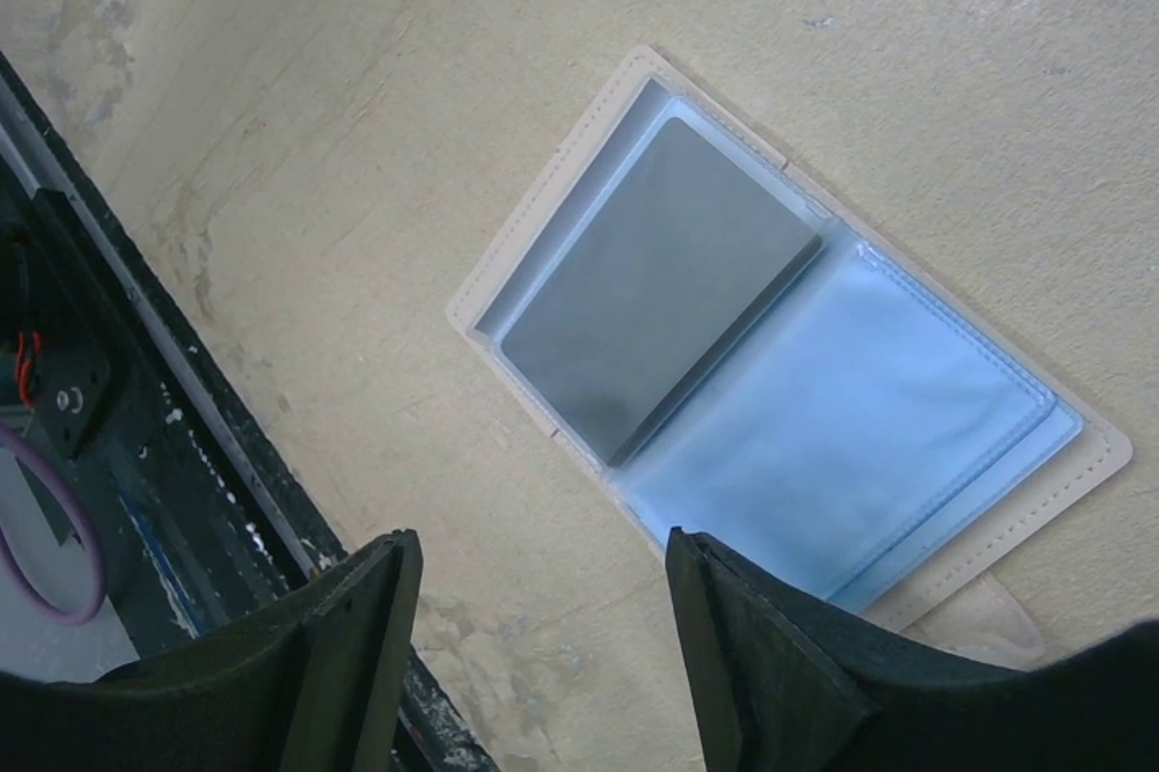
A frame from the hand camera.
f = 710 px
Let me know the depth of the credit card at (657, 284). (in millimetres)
about 195mm
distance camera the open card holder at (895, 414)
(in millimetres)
about 169mm
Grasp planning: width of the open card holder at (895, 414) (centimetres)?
about 10cm
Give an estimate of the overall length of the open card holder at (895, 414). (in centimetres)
about 16cm
